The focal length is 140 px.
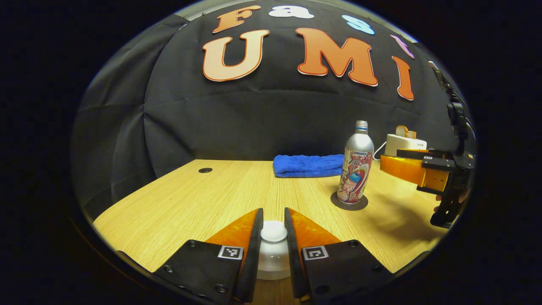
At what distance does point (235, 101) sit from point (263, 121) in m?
0.15

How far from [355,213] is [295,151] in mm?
404

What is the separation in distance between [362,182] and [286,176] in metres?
0.25

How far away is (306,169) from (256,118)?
0.30 m

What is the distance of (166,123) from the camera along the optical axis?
1.644 feet

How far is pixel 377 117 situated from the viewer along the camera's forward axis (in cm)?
44.1

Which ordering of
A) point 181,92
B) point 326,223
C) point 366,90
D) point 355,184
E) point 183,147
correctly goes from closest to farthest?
point 326,223, point 355,184, point 366,90, point 181,92, point 183,147

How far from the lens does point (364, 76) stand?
0.37m

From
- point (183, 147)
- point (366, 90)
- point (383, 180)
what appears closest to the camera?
point (383, 180)

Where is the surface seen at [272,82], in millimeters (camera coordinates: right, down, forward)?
(0, -322, 459)

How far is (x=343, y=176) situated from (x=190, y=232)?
0.33 metres

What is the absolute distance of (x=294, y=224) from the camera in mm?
105

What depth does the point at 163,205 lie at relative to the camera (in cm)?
22.8

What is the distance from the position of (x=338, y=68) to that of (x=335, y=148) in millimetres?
401

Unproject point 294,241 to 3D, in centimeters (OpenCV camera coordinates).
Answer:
(1.6, 7.1, 8.0)

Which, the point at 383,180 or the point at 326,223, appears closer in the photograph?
the point at 326,223

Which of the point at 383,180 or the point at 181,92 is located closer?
the point at 383,180

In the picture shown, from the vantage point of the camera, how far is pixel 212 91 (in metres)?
0.47

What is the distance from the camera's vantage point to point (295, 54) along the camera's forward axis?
0.40 metres

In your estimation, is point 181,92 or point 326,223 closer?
point 326,223

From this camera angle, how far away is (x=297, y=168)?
1.475 ft

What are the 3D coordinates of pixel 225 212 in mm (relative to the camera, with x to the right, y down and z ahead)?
(-98, 135, 246)

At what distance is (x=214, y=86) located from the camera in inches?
18.25
